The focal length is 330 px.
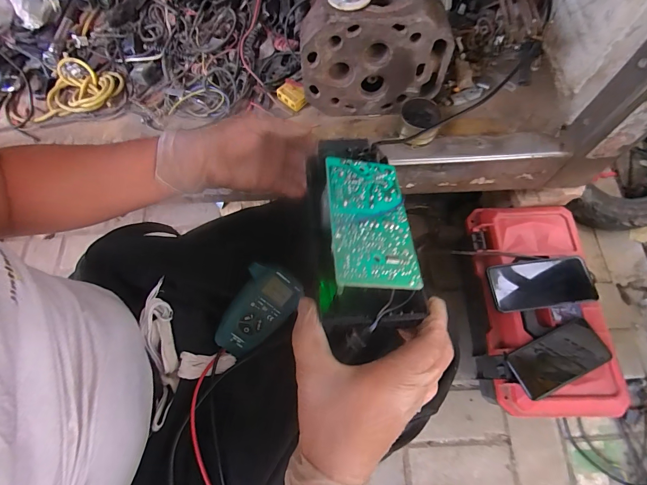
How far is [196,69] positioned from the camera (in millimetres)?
592

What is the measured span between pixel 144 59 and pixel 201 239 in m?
0.420

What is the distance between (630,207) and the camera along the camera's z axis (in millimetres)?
711

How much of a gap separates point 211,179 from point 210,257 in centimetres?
10.1

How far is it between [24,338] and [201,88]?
0.477 metres

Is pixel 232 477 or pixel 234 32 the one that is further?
pixel 234 32

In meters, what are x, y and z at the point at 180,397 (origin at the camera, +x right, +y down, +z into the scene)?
(-0.154, 0.167, 0.358)

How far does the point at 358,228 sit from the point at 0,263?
257mm

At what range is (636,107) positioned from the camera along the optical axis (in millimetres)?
420

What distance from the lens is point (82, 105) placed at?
58.6 centimetres

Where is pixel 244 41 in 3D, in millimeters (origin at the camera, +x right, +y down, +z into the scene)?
(-137, -348, 577)

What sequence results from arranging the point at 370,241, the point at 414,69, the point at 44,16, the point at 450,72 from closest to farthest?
the point at 370,241, the point at 414,69, the point at 450,72, the point at 44,16

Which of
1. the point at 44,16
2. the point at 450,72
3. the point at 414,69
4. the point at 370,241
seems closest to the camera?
the point at 370,241

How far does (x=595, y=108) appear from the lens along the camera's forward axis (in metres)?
0.462

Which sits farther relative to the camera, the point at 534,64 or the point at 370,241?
the point at 534,64

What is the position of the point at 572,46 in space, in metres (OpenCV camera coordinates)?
(0.371, -0.292, 0.496)

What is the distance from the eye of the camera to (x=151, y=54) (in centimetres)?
60.9

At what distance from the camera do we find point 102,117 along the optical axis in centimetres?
58.9

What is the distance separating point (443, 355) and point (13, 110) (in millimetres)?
811

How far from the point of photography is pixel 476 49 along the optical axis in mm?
566

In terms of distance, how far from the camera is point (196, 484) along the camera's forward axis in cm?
32.2

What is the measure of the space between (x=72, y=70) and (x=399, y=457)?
94.2 cm
